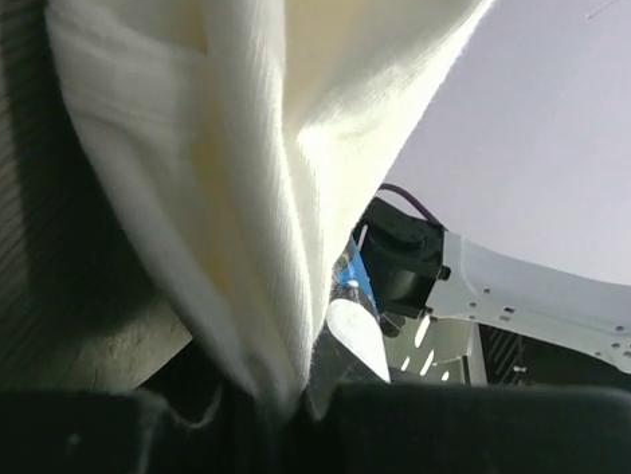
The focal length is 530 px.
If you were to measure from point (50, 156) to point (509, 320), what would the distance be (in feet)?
1.50

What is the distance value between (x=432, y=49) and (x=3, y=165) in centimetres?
6.2

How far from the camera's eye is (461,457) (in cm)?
3.2

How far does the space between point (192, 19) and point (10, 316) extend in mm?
49

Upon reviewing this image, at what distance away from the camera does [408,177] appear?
0.77m

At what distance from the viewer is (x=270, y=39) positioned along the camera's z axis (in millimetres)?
69

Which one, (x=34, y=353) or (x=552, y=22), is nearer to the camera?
(x=34, y=353)

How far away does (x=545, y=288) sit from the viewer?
463 millimetres

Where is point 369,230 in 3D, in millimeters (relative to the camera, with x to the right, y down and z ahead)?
(46, -6, 456)

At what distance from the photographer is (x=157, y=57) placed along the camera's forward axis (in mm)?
69

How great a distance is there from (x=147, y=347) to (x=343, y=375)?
0.08 metres

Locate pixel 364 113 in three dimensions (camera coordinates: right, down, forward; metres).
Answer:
(0.007, -0.019, 0.080)

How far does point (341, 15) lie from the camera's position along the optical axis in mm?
77

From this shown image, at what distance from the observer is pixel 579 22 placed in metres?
0.63

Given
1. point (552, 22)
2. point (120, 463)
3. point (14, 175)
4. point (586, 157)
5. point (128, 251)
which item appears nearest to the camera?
point (120, 463)

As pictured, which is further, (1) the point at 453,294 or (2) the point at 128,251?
(1) the point at 453,294

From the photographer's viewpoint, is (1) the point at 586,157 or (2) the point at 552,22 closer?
(2) the point at 552,22

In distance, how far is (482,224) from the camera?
0.78 meters

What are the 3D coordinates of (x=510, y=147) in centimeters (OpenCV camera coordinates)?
(26.0, -12.0, 72.0)

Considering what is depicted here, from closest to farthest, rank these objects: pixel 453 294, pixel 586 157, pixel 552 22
1. pixel 453 294
2. pixel 552 22
3. pixel 586 157

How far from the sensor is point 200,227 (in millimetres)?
75

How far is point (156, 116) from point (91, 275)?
0.04 meters

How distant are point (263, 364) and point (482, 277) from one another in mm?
410
